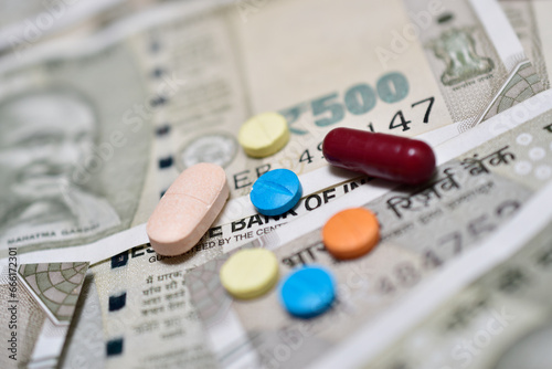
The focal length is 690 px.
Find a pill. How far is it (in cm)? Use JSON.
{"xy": [380, 155], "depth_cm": 10.9}
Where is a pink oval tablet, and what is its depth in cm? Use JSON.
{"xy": [188, 209], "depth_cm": 11.5}
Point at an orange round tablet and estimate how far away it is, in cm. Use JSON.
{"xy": [351, 233], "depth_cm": 10.7}
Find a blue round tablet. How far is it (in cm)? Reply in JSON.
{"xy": [308, 292], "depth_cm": 10.3}
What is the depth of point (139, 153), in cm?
14.2
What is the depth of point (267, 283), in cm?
10.6
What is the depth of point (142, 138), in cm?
14.5
